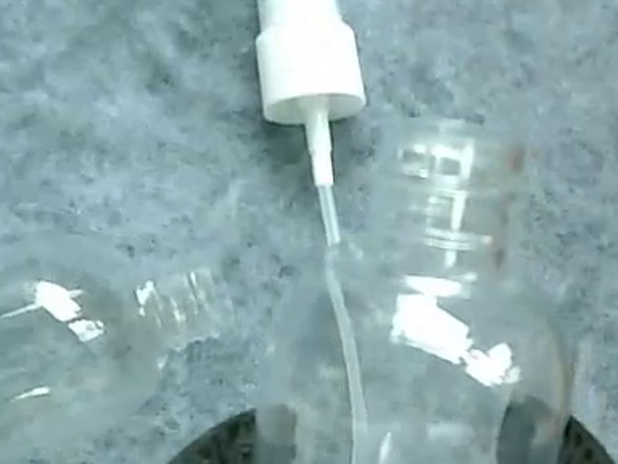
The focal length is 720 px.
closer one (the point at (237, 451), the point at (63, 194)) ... the point at (237, 451)
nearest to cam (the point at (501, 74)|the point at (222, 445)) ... the point at (222, 445)
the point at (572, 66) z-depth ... 17 cm
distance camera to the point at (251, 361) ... 17 cm
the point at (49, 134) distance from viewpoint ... 18 cm
